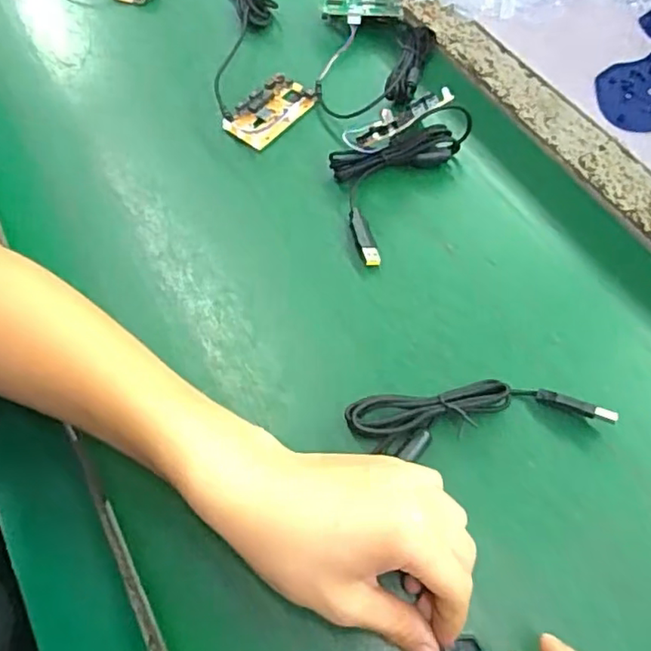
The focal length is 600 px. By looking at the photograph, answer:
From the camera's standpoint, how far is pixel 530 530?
1.142 ft

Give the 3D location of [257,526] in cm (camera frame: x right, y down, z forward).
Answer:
(-3.2, 9.4, 28.6)

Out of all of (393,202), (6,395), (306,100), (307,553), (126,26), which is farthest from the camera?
(126,26)

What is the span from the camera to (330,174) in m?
0.475

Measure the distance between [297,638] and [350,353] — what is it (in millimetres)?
172

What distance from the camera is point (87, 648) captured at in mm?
336

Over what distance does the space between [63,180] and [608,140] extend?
18.06 inches

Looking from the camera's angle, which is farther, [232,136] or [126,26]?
[126,26]

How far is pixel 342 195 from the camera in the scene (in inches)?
18.43

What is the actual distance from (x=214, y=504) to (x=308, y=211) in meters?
0.252

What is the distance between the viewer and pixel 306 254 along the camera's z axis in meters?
0.449

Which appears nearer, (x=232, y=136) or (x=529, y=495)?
(x=529, y=495)

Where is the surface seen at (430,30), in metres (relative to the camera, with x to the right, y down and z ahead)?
(0.100, -0.281, 0.553)

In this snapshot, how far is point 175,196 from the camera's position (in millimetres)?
482

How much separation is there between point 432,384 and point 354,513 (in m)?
0.133

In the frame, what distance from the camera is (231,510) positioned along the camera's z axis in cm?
28.9

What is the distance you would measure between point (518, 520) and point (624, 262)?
0.204m

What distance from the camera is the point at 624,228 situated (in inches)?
17.17

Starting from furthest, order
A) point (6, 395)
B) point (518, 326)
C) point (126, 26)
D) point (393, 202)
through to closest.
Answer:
point (126, 26) > point (393, 202) > point (518, 326) > point (6, 395)

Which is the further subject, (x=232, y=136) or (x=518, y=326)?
(x=232, y=136)

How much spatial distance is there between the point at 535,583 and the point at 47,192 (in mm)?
467

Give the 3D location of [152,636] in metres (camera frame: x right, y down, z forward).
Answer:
(-0.094, 0.169, 0.336)

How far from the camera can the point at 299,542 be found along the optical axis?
280 millimetres
